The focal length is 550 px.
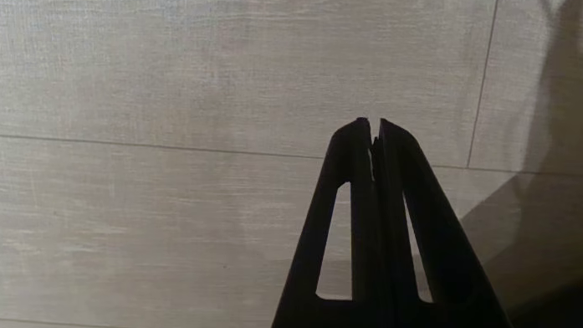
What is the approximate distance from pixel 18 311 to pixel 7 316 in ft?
0.05

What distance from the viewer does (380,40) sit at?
1.380 feet

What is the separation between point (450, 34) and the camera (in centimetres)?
41.4

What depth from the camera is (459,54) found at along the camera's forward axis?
420 mm

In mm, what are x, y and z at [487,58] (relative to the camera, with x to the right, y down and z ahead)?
(155, -83, 419)

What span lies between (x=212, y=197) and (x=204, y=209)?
1.5cm

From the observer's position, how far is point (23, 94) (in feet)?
1.53

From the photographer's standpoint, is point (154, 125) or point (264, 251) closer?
point (154, 125)

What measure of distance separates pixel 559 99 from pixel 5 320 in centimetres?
56.3

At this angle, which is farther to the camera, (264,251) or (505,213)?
(264,251)

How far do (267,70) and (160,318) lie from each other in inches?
10.75

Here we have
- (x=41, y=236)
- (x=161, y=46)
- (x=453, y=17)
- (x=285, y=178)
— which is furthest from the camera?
(x=41, y=236)

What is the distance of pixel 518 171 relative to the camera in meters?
0.45

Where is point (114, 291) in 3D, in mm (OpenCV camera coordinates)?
(-170, 123, 537)

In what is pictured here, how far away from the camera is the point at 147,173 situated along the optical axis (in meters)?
0.48

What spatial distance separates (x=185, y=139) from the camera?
1.536 ft

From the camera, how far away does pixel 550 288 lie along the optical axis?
0.49m

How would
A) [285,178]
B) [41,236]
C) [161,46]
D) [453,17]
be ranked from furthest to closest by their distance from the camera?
[41,236], [285,178], [161,46], [453,17]

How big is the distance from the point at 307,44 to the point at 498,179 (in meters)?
0.20

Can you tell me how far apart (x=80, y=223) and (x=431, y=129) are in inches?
12.84

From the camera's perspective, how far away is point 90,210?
504 mm

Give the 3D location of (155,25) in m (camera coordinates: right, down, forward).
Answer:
(-0.106, -0.109, 0.433)

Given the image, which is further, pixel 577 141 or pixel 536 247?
pixel 536 247
